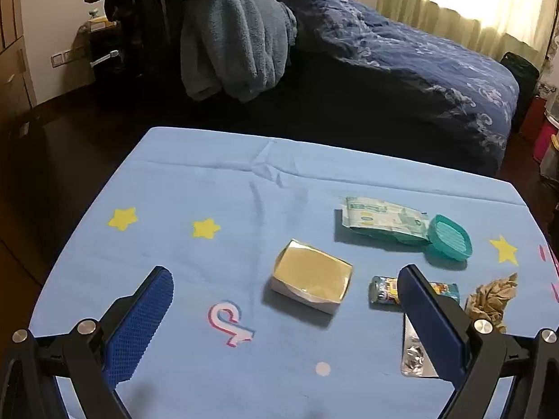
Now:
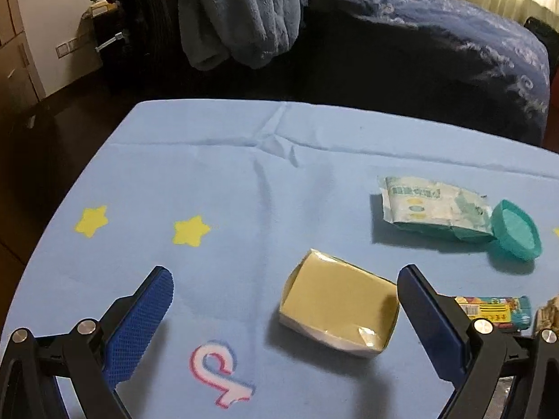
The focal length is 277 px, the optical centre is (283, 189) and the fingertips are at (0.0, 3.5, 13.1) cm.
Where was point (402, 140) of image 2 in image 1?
[361, 171]
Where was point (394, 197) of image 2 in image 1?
[351, 210]
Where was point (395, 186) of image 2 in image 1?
[352, 203]
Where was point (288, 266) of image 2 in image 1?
[276, 251]
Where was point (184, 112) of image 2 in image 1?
[191, 141]
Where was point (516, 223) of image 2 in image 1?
[449, 232]
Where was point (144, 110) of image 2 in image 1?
[156, 136]
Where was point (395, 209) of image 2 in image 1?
[351, 218]
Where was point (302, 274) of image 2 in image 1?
[286, 255]
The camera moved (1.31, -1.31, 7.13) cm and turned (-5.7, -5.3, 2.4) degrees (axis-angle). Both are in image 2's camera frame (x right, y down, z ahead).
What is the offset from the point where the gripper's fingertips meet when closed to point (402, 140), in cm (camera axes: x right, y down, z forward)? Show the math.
Same point in image 1: (361, 171)
Lens distortion: too large to triangulate
Depth by eye ≈ 22.8 cm
Right of the camera ≈ 10.6 cm
Down from the camera ≈ -4.4 cm
Offset = (right, down, depth) − fingertips = (10.6, -4.4, 22.8) − (0.0, 3.5, 13.1) = (10.6, -7.9, 9.7) cm
Between the fingers? no
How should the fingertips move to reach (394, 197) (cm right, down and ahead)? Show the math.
Same point in image 1: (351, 210)
Lens distortion: small
With the camera's turn undone = (351, 210) rotated by (5.7, 5.3, -2.4) degrees = (379, 179)
Shift in y = 179 − 197 = -18 px
Pixels from centre = 179 − 189 = -10 px
Depth = (focal length × move down − pixels from centre × move ahead) / shift = (277 × (-1.31) − (-10) × 7.13) / (-18) = (-362.87 − (-71.3)) / (-18) = -291.57 / (-18) = 16.2 cm
Right of the camera ≈ 6.9 cm
Down from the camera ≈ 0.5 cm
Offset = (right, down, depth) − fingertips = (6.9, 0.5, 16.2) − (0.0, 3.5, 13.1) = (6.9, -3.0, 3.1) cm
Between the fingers? no
